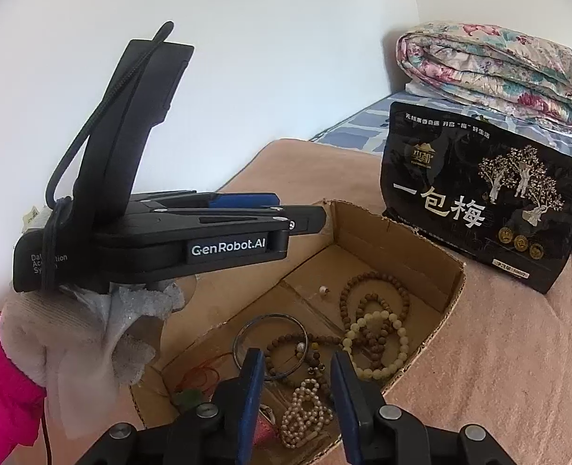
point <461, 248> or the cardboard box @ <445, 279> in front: cardboard box @ <445, 279>
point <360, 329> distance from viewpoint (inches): 9.1
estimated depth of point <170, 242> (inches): 4.0
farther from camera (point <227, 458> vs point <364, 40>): point <364, 40>
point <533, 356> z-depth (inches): 6.9
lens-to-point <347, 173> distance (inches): 18.4
